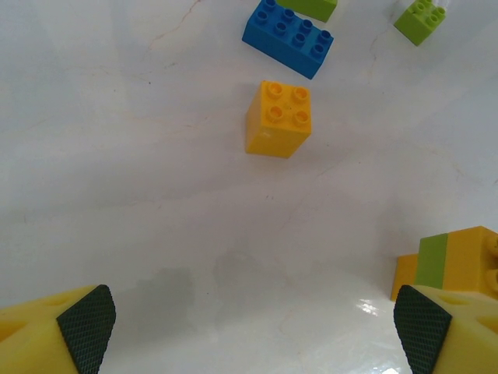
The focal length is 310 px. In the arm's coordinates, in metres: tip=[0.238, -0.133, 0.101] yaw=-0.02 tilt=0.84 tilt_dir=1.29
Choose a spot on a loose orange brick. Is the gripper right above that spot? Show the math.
Loose orange brick: at (279, 118)
Going straight down, the gripper lands at: (212, 300)
Error right in the picture ≈ 0.028 m
Error up in the picture ≈ 0.098 m
Picture right, in the arm's axes = (cos(yaw), sin(yaw)) = (cos(-0.02), sin(-0.02)) = (1.000, -0.020)
Picture up, in the arm's axes = (-sin(yaw), cos(yaw)) = (0.020, 1.000)
Move = error right · picture right + error up · picture up = 0.028 · (1.000, -0.020) + 0.098 · (0.020, 1.000) = (0.030, 0.097) m
Goal = tip + move = (0.238, -0.133) + (0.030, 0.097) = (0.268, -0.036) m
Length of the move = √(0.030² + 0.097²) = 0.102 m
Lined up (within 0.02 m)? 0.102 ≥ 0.02, so no
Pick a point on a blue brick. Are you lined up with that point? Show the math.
Blue brick: at (289, 35)
Going straight down, the gripper lands at: (212, 300)
Error right in the picture ≈ 0.047 m
Error up in the picture ≈ 0.185 m
Picture right, in the arm's axes = (cos(yaw), sin(yaw)) = (cos(-0.02), sin(-0.02)) = (1.000, -0.020)
Picture up, in the arm's axes = (-sin(yaw), cos(yaw)) = (0.020, 1.000)
Move = error right · picture right + error up · picture up = 0.047 · (1.000, -0.020) + 0.185 · (0.020, 1.000) = (0.051, 0.184) m
Goal = tip + move = (0.238, -0.133) + (0.051, 0.184) = (0.289, 0.051) m
Length of the move = √(0.051² + 0.184²) = 0.191 m
Lined up (within 0.02 m)? 0.191 ≥ 0.02, so no
